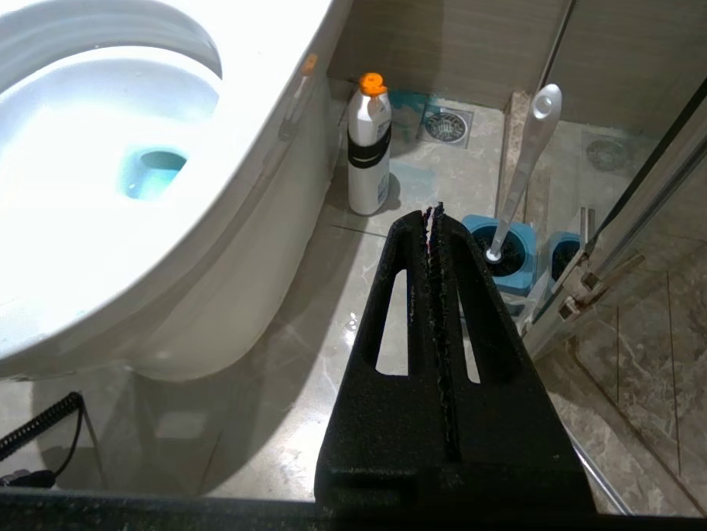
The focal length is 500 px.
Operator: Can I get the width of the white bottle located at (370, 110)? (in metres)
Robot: 0.060 m
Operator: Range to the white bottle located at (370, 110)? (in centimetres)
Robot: 68.2 cm
